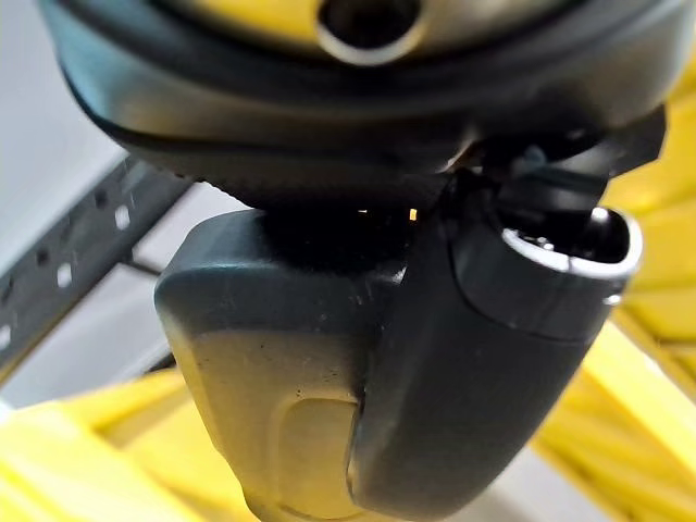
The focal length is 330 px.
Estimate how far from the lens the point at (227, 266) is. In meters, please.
0.070
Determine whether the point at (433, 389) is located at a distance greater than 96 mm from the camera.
no
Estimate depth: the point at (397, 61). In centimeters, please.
4.1
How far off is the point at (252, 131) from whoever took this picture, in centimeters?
5.0
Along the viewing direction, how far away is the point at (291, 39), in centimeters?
4.0
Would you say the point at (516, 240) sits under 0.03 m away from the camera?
no
